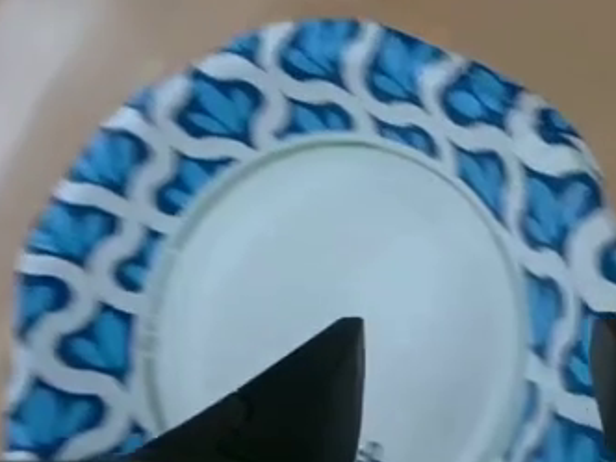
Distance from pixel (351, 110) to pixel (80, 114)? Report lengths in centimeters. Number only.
17.0

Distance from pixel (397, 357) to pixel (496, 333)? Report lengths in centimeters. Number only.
3.4

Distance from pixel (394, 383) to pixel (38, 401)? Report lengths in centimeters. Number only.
10.8

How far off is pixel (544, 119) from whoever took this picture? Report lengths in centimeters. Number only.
15.8

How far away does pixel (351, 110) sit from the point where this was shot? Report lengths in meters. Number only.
0.205

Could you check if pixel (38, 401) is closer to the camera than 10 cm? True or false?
false

